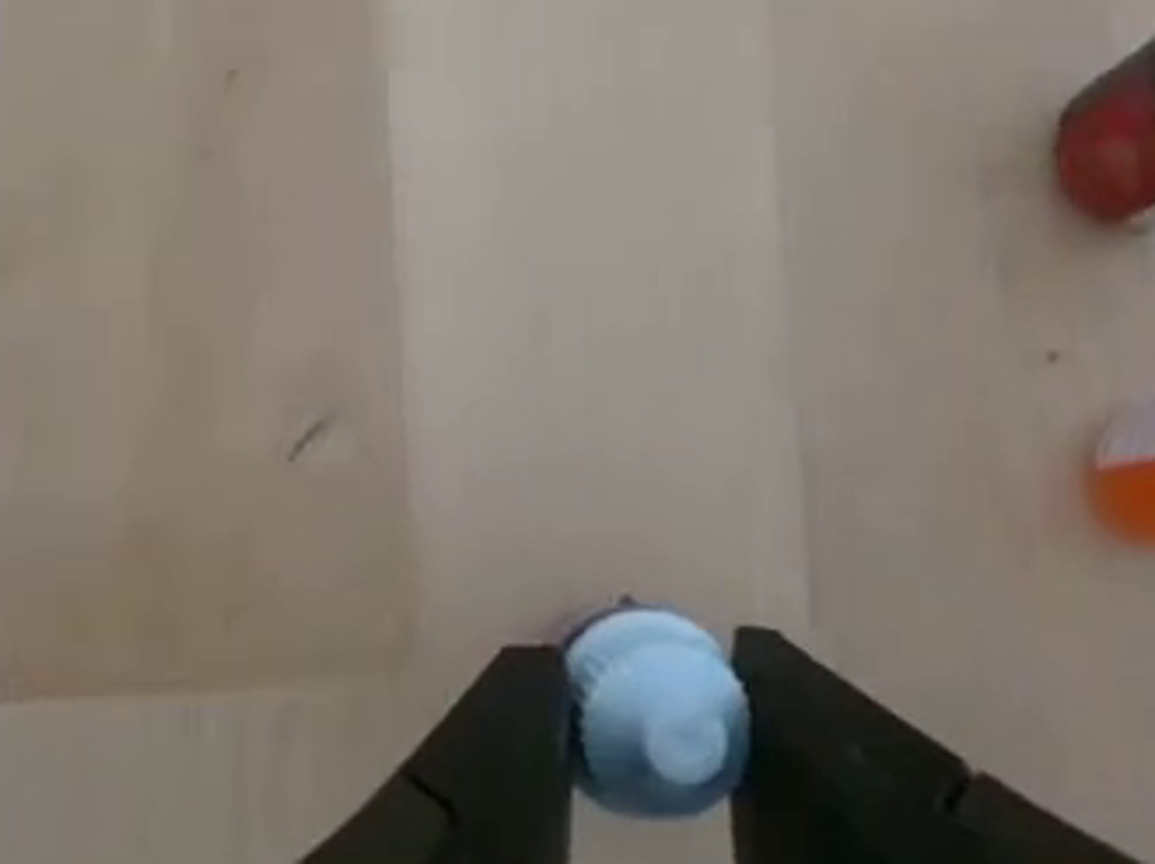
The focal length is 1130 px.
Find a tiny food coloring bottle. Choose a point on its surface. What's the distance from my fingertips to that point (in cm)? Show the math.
Where the fingertips would meet: pixel (642, 675), depth ≈ 10.9 cm
Tiny food coloring bottle: pixel (656, 715), depth ≈ 8.9 cm
Ahead = object depth - fingertip depth = 8.9 - 10.9 = -2.0 cm
Right of the fingertips ≈ -0.1 cm
Down from the fingertips ≈ 0.0 cm
Total distance = sqrt(ahead^2 + right^2 + down^2) = sqrt((-2.0)^2 + (-0.1)^2 + 0.0^2) = 2.0 cm
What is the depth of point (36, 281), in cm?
12.8
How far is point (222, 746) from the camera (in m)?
0.124
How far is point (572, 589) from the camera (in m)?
0.129
